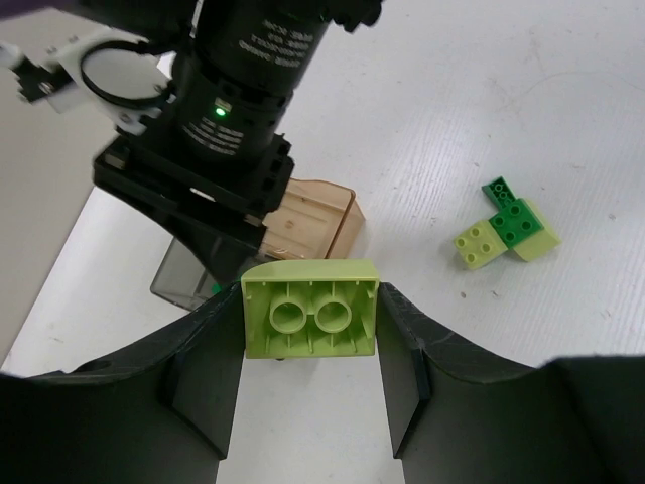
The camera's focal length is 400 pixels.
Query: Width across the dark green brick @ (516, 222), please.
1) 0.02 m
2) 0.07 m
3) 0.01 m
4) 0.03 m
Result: 4
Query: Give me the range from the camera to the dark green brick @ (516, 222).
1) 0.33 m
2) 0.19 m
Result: 1
